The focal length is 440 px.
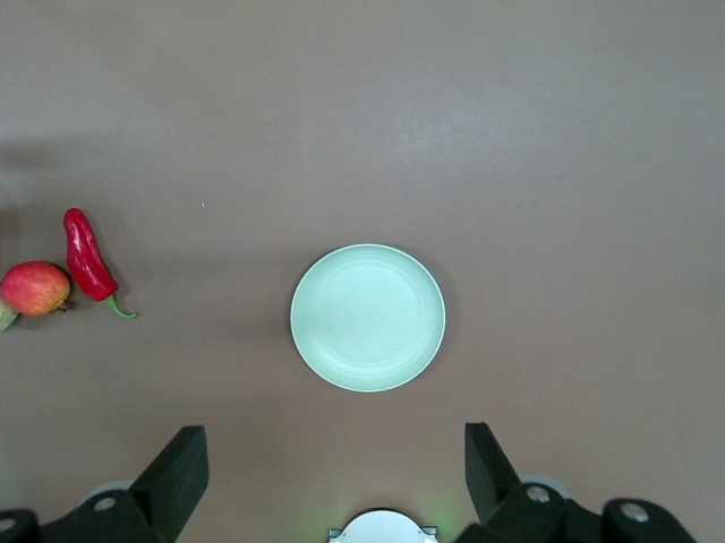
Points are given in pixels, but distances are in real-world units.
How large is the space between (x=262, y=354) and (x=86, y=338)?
278 mm

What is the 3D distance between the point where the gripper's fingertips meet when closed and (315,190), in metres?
0.499

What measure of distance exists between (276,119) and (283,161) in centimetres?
5.7

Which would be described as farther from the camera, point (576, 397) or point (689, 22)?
point (576, 397)

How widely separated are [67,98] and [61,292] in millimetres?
272

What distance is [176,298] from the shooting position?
664 millimetres

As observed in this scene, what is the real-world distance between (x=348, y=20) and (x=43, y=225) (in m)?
0.531

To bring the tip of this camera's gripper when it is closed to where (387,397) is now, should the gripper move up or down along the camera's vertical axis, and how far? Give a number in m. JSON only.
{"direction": "down", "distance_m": 0.137}

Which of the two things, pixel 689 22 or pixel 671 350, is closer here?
pixel 689 22

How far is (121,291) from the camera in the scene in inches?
26.12

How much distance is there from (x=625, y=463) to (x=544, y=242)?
1.309 ft

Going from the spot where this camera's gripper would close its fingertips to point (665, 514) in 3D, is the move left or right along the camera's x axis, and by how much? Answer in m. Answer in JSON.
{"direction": "right", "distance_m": 0.077}

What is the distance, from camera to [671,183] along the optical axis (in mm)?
613

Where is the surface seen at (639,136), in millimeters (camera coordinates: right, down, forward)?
(379, -190, 601)

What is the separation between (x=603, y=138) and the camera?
23.72 inches

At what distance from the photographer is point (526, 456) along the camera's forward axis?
710 millimetres

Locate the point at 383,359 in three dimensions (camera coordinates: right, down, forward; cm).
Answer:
(2.8, 13.1, 66.8)

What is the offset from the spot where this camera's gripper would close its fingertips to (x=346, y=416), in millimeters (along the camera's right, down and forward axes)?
(-20, 170, 537)

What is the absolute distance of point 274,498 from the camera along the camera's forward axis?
735 millimetres

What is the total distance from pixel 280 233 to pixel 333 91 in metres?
0.212

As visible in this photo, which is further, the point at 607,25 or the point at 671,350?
the point at 671,350

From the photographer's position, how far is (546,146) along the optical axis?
23.87 inches

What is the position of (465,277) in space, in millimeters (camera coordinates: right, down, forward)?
(147, 7, 649)

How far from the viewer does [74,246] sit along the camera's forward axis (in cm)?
60.7

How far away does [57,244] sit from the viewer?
0.650 meters
